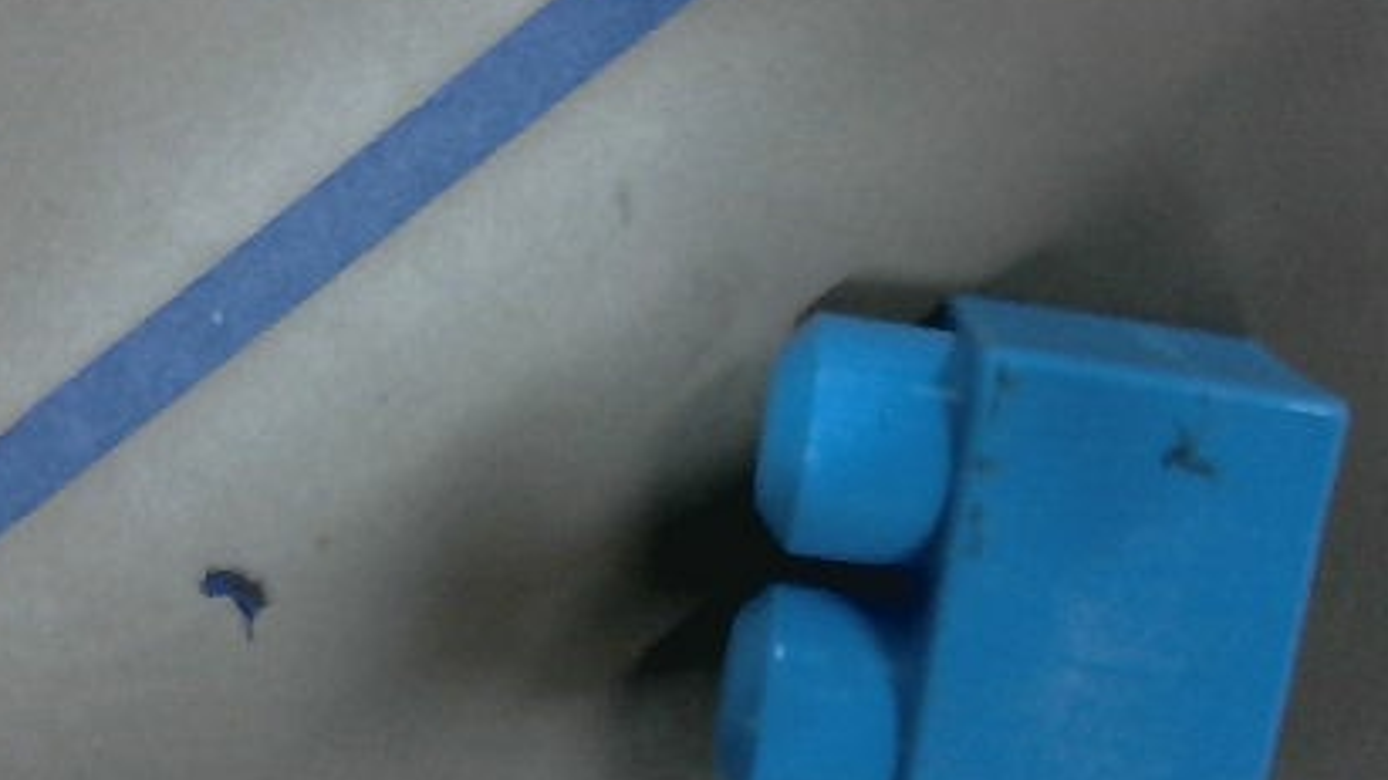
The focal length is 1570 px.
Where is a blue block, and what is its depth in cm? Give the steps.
Pixel: (994, 771)
Opposite edges: (729, 667), (1272, 755)
Size in the image = √((1272 − 729)² + (755 − 667)²) = 550 px
True size ≈ 5.9 cm
Distance from the camera = focal length × true size / size in the image = 1570 × 5.9 / 550 = 16.8 cm
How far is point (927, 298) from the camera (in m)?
0.190
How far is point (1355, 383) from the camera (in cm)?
19.0
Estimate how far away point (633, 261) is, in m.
0.190
